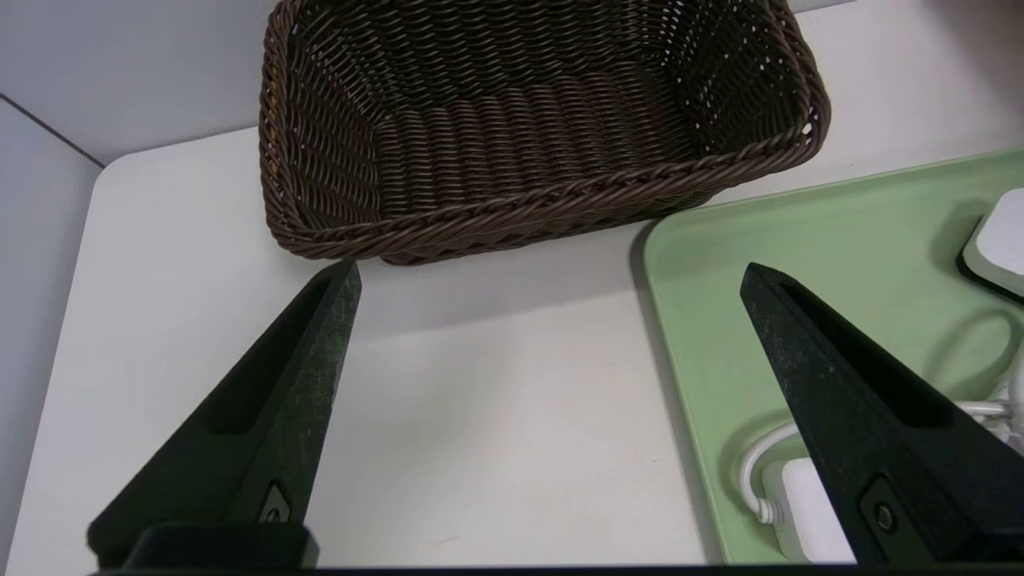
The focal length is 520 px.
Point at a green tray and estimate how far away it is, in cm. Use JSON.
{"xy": [866, 237], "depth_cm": 32.7}
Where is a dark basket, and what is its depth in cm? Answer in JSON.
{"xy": [482, 125], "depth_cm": 39.1}
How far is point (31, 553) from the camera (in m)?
0.321
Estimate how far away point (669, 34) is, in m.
0.372
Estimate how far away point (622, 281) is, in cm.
34.0
